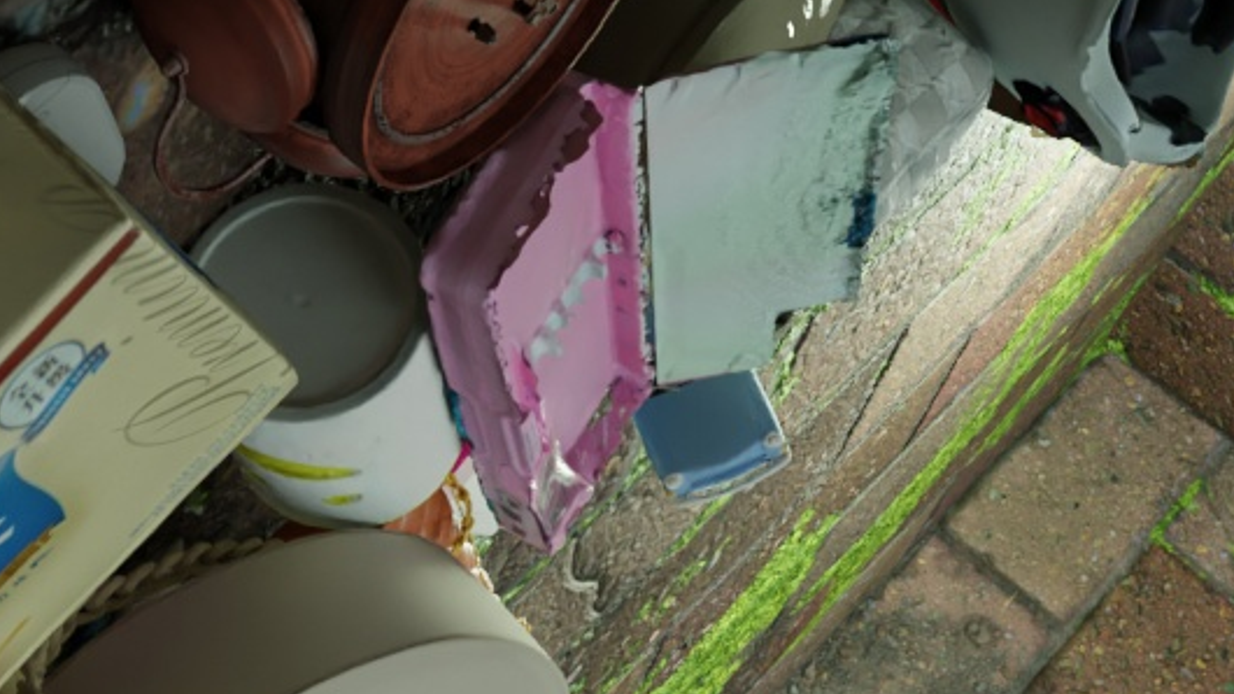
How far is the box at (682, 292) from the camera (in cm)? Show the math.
Edge pixels: (455, 414), (890, 42)
Physical size: about 18.8 cm
Size in the image = sqrt((890 - 455)^2 + (414 - 42)^2) = 572 px
Focal length: about 2140 px
Depth = focal length * physical size / size in the image = 2140 * 18.8 / 572 = 70.3 cm
